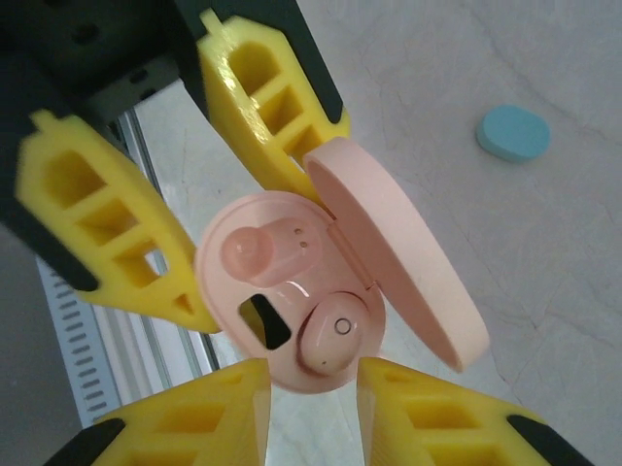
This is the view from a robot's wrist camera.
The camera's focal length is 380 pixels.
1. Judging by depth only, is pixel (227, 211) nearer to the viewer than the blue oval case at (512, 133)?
yep
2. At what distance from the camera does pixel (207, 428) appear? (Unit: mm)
around 71 mm
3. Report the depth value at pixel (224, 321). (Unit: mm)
around 96 mm
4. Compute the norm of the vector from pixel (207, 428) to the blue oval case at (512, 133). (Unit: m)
around 0.352 m
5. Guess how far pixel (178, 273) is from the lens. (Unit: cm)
around 9.3 cm
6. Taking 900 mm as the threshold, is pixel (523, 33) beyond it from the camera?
nope
